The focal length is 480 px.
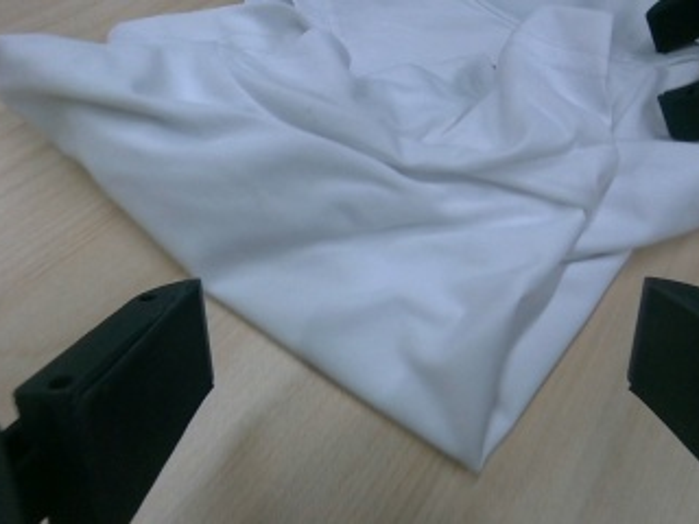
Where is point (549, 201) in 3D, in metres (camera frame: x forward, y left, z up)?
(0.150, -0.065, 0.020)

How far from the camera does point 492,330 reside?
0.135 metres

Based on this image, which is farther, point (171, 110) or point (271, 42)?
point (271, 42)

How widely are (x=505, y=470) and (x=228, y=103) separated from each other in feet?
0.438

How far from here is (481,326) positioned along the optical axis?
0.442ft

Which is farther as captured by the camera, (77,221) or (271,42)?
(271,42)

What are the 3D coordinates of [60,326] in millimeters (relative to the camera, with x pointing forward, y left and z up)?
(141, 83, -18)

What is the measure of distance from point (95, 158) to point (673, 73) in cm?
24.2

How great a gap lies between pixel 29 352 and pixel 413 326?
0.352 feet

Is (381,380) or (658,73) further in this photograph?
(658,73)

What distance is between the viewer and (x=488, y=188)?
0.152 m

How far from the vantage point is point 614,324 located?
15.2 cm

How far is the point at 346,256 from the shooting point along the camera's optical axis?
149 millimetres

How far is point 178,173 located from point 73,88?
4.1 centimetres

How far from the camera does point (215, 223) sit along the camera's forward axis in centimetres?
14.7

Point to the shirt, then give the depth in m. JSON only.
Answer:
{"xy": [389, 184], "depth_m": 0.146}

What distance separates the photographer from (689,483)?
12.7cm

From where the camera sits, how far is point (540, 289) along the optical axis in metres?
0.143
